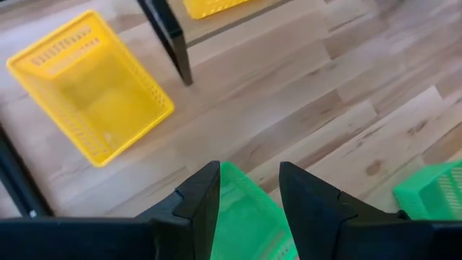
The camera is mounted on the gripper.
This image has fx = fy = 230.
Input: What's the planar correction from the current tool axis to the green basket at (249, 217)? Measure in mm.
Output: 14 to the right, then 185 down
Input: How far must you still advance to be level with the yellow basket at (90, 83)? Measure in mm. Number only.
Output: 225
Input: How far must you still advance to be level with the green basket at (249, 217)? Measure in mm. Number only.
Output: 189
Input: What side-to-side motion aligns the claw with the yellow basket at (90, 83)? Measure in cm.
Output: 20.6 to the left
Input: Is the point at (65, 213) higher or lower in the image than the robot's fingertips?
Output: lower
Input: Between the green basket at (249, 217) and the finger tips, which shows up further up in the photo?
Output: the finger tips
